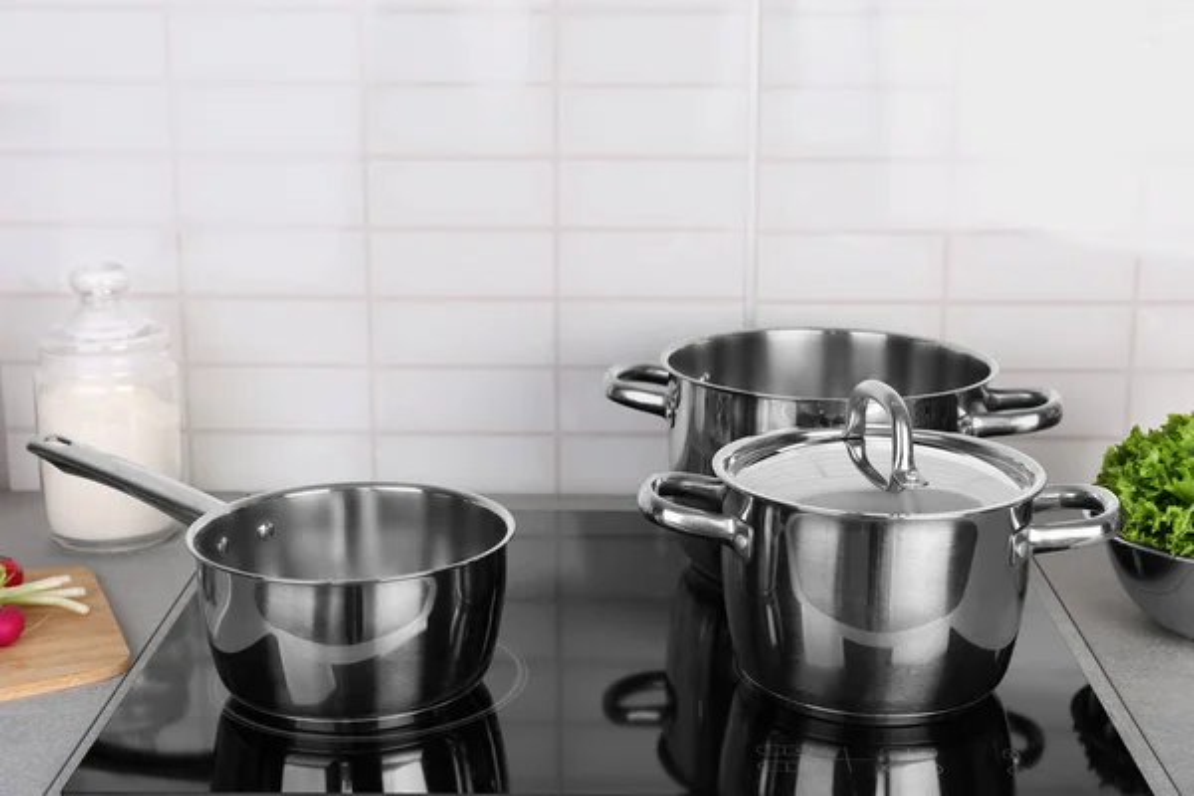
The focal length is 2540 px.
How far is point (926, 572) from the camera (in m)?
1.362
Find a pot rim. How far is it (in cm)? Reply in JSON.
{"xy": [842, 331], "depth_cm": 171.6}
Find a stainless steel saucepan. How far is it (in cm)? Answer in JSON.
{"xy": [335, 588], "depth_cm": 136.8}
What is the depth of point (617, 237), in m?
1.761
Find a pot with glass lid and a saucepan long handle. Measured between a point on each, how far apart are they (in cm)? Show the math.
Pot with glass lid: at (878, 560), depth ≈ 135.9 cm
Saucepan long handle: at (126, 478), depth ≈ 154.4 cm
Offset in the image plane ≈ 43.8 cm
Depth offset = 154.4 - 135.9 = 18.5 cm
Straight-line distance = √(offset in the image plane² + depth offset²) = √(43.8² + 18.5²) = 47.5 cm
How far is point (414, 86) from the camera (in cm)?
173.8
